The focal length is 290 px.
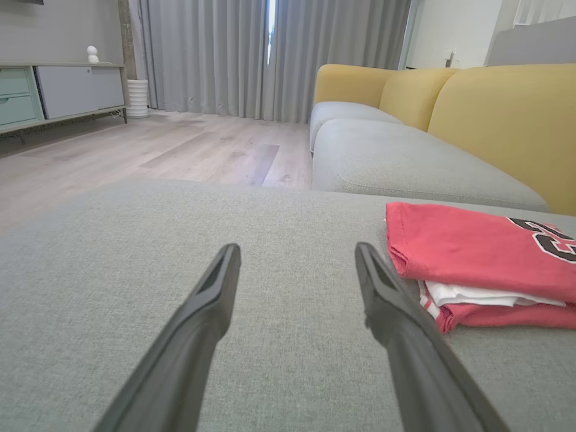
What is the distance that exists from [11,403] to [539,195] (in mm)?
996

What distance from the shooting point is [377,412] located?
16.8 cm

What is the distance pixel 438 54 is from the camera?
7.328 ft

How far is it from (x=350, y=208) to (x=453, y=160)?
59.0cm

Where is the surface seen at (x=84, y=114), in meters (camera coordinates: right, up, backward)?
(-1.511, 0.758, -2.202)

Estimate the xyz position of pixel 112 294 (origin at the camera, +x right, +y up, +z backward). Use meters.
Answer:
(-0.143, -0.064, -0.236)

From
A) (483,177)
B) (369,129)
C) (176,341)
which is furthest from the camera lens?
(369,129)

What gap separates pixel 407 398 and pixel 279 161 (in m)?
2.002

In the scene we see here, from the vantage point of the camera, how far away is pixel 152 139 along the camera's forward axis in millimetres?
2271

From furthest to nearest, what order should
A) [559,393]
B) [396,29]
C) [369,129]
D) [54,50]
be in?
1. [396,29]
2. [54,50]
3. [369,129]
4. [559,393]

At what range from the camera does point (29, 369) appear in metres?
0.177

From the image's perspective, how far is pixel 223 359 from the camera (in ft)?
0.630

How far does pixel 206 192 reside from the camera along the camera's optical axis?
443mm

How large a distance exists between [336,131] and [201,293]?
122.2cm

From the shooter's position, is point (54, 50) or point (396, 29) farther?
point (396, 29)

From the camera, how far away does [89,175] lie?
4.912ft

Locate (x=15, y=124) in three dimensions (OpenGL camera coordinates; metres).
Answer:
(-1.556, 0.525, -1.664)

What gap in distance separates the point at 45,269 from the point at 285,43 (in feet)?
11.926

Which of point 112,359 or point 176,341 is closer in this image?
point 176,341

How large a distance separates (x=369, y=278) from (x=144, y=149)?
7.258 ft

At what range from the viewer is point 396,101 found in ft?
7.035

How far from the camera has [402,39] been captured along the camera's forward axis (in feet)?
10.490

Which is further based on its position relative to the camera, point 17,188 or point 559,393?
point 17,188
